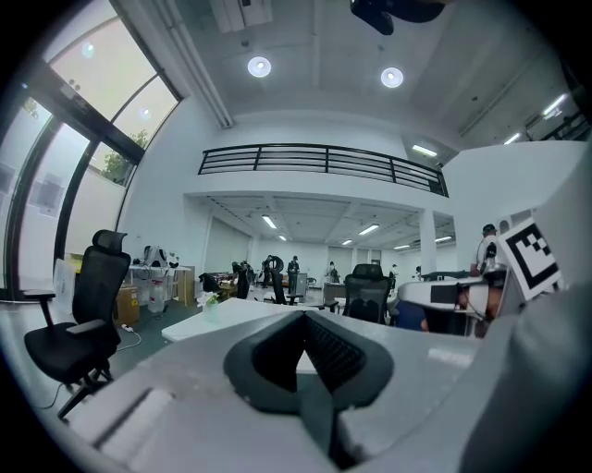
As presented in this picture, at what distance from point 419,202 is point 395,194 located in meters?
0.587

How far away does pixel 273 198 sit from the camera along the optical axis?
2.989 metres

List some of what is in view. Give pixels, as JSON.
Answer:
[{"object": "table", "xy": [217, 318]}]

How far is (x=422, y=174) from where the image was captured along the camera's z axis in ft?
8.191

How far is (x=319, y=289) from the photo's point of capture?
537.8cm

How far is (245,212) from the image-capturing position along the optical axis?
4225 millimetres

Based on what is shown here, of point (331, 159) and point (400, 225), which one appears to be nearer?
point (331, 159)

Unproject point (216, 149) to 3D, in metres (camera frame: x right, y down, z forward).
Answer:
(-2.032, -2.253, 2.822)

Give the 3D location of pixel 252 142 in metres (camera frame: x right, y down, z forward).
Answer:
(-1.127, -2.395, 2.948)

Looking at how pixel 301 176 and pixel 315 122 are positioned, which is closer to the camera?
pixel 301 176

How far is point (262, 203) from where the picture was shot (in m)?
3.506

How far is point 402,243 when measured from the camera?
5007 mm

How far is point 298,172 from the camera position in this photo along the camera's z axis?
241.1 cm

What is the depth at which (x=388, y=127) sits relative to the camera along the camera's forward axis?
2687 millimetres

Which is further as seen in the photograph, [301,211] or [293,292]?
[293,292]

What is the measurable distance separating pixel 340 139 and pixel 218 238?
174.94 inches

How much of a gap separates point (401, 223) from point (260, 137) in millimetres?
4480

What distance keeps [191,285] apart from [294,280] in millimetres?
3051
